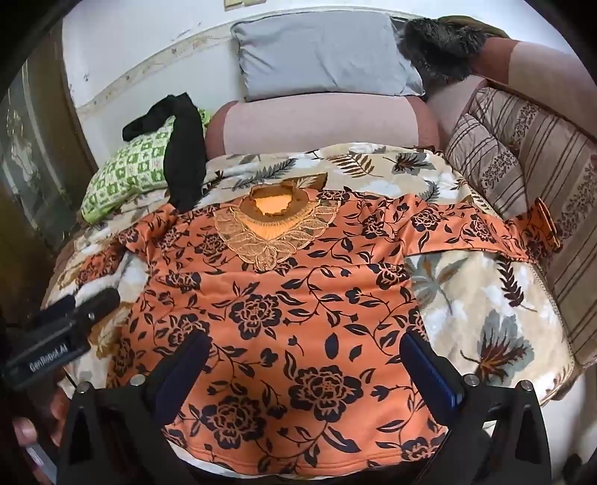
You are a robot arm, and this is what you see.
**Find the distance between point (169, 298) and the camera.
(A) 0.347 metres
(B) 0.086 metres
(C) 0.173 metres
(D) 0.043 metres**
A

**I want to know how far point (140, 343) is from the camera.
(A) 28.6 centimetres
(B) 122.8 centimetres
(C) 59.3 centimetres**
A

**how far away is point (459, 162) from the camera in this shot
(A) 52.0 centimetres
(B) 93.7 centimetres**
A

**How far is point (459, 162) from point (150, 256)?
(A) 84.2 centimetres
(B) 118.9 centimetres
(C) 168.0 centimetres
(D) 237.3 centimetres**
A

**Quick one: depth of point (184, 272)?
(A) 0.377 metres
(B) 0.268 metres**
A

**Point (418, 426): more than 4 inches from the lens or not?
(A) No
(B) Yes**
B

